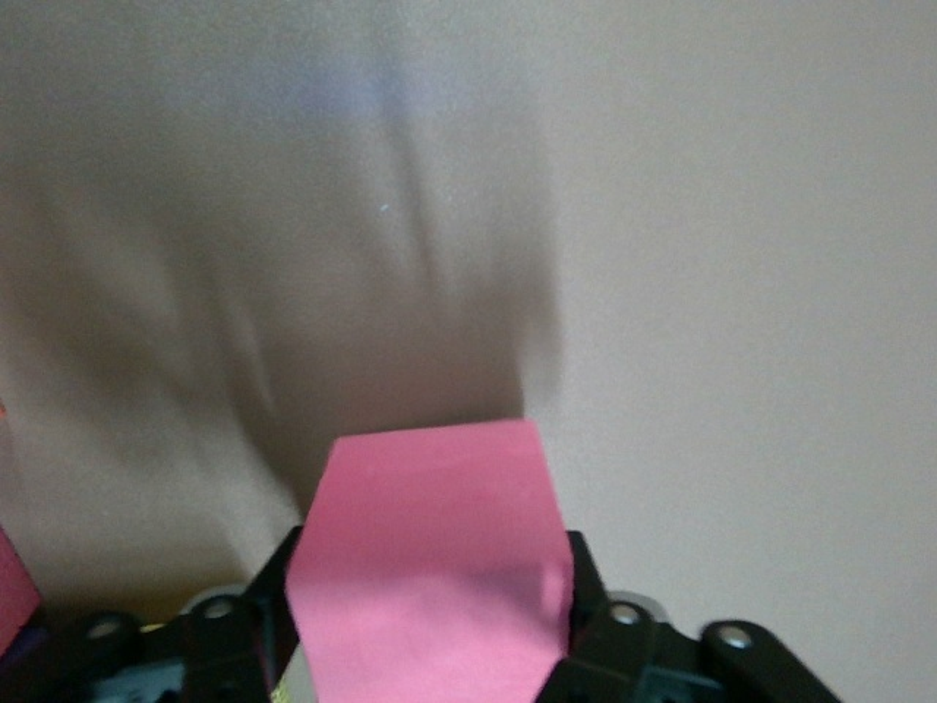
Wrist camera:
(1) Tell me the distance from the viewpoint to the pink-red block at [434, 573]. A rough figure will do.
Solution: 11 centimetres
